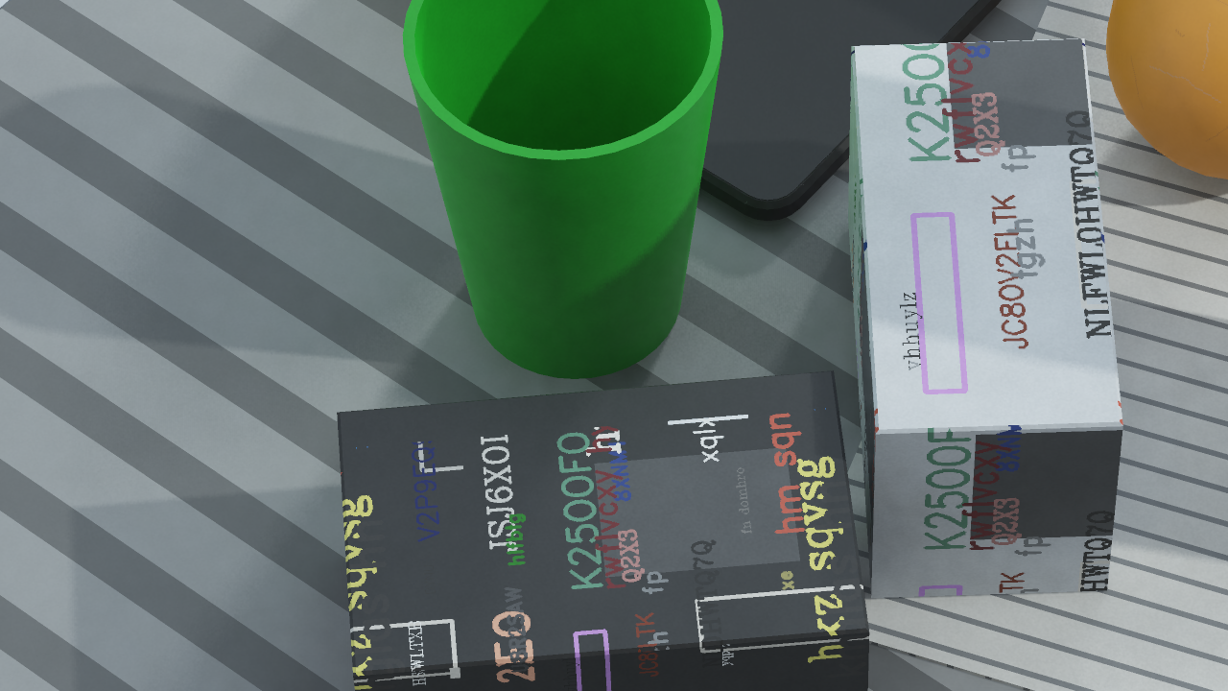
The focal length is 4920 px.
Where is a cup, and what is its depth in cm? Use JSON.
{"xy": [568, 218], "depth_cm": 123.7}
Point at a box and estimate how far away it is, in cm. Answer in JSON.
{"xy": [981, 320], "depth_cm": 122.2}
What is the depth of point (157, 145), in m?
1.36
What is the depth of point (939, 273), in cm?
123.1
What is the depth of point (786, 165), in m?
1.34
